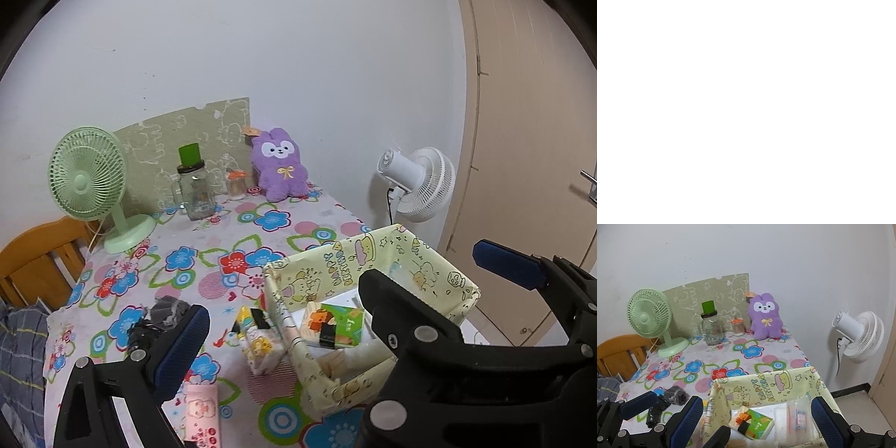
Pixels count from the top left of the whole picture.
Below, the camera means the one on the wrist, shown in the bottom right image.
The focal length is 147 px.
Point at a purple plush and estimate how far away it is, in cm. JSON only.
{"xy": [766, 319], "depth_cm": 58.1}
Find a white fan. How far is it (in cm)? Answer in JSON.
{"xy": [860, 336], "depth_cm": 56.8}
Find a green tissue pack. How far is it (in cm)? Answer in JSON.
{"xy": [752, 423], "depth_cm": 24.6}
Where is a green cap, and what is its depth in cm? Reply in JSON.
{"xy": [708, 307], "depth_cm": 53.4}
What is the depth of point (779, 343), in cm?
56.6
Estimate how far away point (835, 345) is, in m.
0.827
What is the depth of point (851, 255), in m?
0.527
